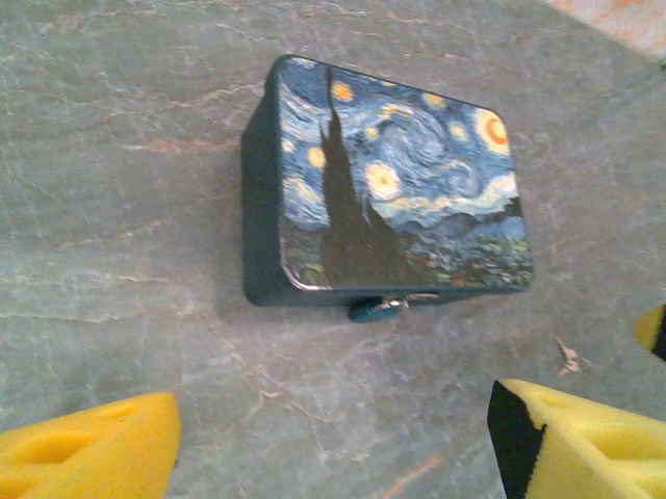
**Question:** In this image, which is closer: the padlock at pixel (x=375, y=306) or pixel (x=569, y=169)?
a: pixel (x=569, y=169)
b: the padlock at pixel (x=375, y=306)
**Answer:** b: the padlock at pixel (x=375, y=306)

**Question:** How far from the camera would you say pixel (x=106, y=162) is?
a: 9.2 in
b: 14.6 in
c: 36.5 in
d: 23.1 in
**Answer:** a: 9.2 in

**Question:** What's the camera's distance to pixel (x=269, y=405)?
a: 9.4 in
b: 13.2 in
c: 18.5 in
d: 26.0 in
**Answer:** a: 9.4 in

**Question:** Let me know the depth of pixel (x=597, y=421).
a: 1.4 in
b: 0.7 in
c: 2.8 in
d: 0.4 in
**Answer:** c: 2.8 in

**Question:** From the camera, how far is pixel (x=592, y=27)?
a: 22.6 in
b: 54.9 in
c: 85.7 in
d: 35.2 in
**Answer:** a: 22.6 in

